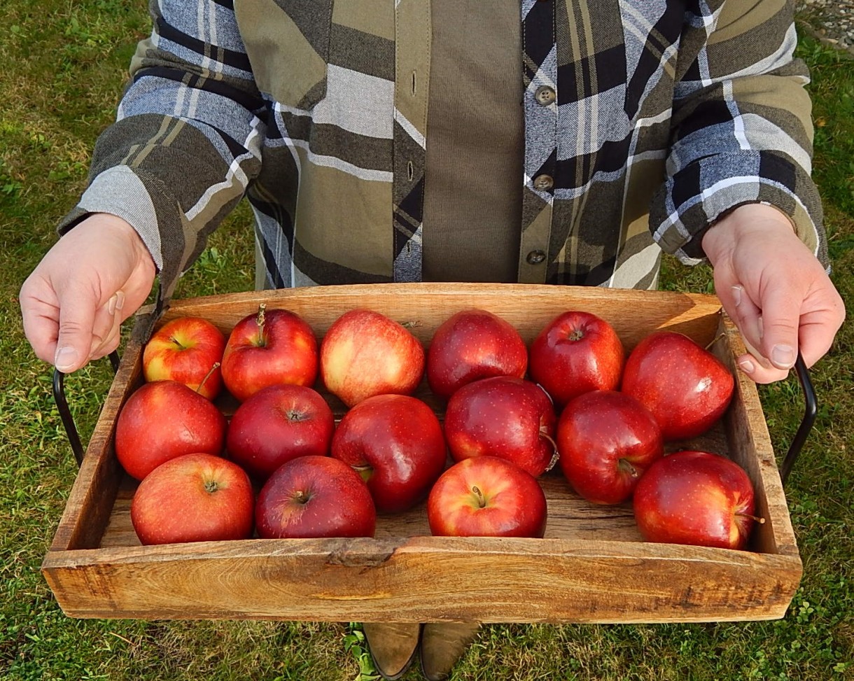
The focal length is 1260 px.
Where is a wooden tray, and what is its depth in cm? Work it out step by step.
Pixel: (406, 545)
Edges: (57, 530), (780, 483)
Size in the image = sqrt((780 - 57)**2 + (530 - 483)**2) = 725 px
Actual size ~ 44.1 cm
Depth = focal length * actual size / size in the image = 1260 * 44.1 / 725 = 76.6 cm
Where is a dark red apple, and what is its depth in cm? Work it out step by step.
Pixel: (695, 501)
Edges: (633, 496), (753, 508)
Size in the image = sqrt((753 - 633)**2 + (508 - 496)**2) = 121 px
Actual size ~ 7.5 cm
Depth = focal length * actual size / size in the image = 1260 * 7.5 / 121 = 78.1 cm
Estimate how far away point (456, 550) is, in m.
0.738
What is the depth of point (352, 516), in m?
0.783
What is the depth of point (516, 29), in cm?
87.0
